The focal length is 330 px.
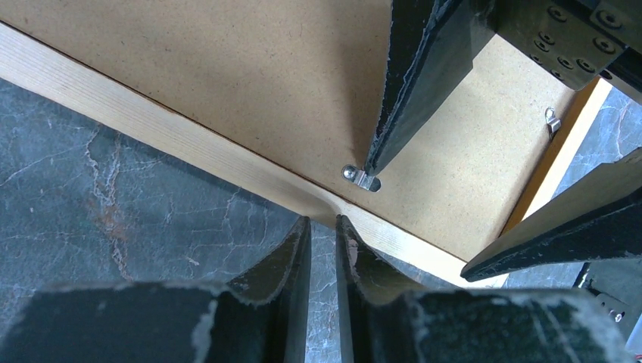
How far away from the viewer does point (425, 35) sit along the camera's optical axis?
0.301ft

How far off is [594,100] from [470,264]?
15.5 cm

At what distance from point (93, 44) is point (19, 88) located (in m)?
0.032

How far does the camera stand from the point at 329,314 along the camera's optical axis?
0.186 m

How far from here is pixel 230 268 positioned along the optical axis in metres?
0.158

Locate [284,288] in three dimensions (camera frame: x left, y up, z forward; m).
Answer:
(0.009, -0.023, 0.071)

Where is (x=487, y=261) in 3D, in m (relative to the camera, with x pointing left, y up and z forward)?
(-0.060, -0.029, 0.120)

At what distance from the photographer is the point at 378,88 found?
0.500 ft

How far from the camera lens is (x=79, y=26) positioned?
4.22 inches

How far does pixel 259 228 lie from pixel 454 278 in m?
0.115

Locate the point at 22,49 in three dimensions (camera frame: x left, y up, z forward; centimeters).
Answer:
(9.3, 4.1, 9.9)

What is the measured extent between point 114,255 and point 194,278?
34mm

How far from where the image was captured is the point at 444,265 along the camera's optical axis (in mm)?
182

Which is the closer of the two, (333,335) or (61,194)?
(61,194)

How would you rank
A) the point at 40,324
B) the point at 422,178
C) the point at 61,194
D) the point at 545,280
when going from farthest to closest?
the point at 545,280 → the point at 422,178 → the point at 61,194 → the point at 40,324

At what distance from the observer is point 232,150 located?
0.413ft

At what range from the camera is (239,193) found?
0.151m

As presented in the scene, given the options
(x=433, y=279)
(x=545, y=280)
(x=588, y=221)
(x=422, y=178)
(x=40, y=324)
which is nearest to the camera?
(x=40, y=324)

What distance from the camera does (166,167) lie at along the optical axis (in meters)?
0.137

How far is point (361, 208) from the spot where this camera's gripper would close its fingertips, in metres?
0.023

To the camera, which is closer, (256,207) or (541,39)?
(541,39)

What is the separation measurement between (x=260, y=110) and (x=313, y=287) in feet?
0.325

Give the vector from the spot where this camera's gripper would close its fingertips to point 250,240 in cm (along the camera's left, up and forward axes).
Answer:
(3.5, -1.0, 0.9)

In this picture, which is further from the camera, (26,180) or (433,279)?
(433,279)

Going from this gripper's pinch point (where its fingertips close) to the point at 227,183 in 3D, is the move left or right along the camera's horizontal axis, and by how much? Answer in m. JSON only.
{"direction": "left", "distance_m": 0.043}

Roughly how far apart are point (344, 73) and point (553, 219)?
97mm

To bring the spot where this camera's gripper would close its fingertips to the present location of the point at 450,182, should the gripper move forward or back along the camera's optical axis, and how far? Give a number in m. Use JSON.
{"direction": "forward", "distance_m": 0.035}
